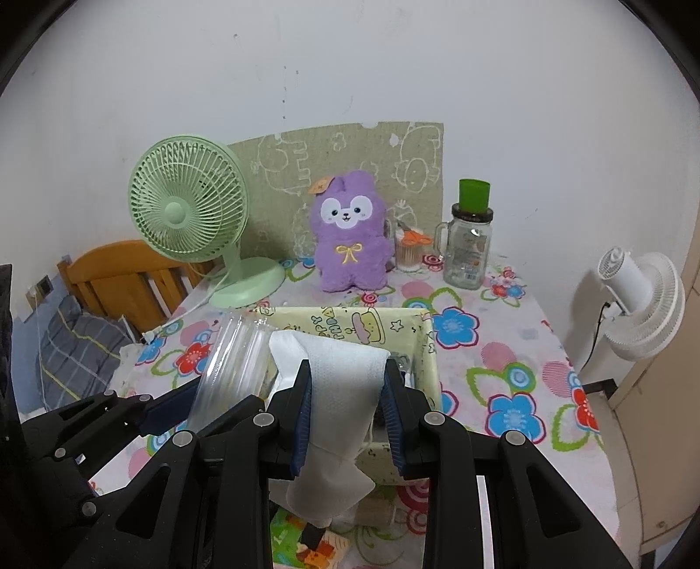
With only the camera's flash lighting them and equally reflective surfaces, which should I tell someone will look brighter, the white fabric pack or the green desk fan? Answer: the white fabric pack
If the camera photo were rotated 360 degrees, which side of the purple plush toy would the green desk fan appear on: right or left? Answer: left
If a sheet were pulled sideways across the picture so it covered the green desk fan before the purple plush toy, which side would it come from, left or right? Answer: left
After applying np.flipud to the image, which would appear lower, the green desk fan or the white fabric pack? Answer: the green desk fan
Sliding a ruler held flat across the picture from its bottom edge upward, which of the purple plush toy or the white fabric pack does the ruler reach first? Answer: the white fabric pack
